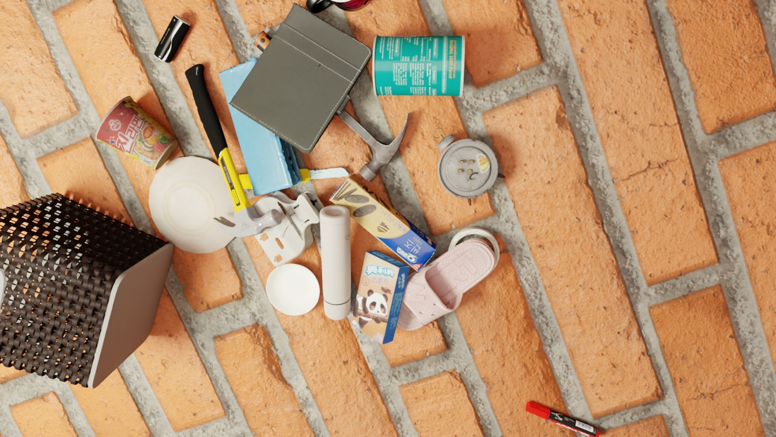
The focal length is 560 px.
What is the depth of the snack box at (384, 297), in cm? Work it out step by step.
Opposite edges: (390, 256), (371, 337)
Physical size across the line of sight ≈ 15.3 cm
Size in pixels = √((390 − 371)² + (337 − 256)²) = 83 px
Distance = focal length × physical size / size in pixels = 560 × 15.3 / 83 = 103.2 cm
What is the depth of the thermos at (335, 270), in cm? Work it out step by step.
Opposite edges: (334, 205), (336, 320)
Physical size across the line of sight ≈ 20.9 cm
Size in pixels = √((336 − 334)² + (320 − 205)²) = 115 px
Distance = focal length × physical size / size in pixels = 560 × 20.9 / 115 = 101.8 cm
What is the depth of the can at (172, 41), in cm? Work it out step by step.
Opposite edges: (183, 19), (160, 60)
Physical size across the line of sight ≈ 8.2 cm
Size in pixels = √((183 − 160)² + (60 − 19)²) = 47 px
Distance = focal length × physical size / size in pixels = 560 × 8.2 / 47 = 97.7 cm
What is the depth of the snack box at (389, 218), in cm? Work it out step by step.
Opposite edges: (339, 186), (429, 259)
Physical size across the line of sight ≈ 21.1 cm
Size in pixels = √((429 − 339)² + (259 − 186)²) = 116 px
Distance = focal length × physical size / size in pixels = 560 × 21.1 / 116 = 101.9 cm
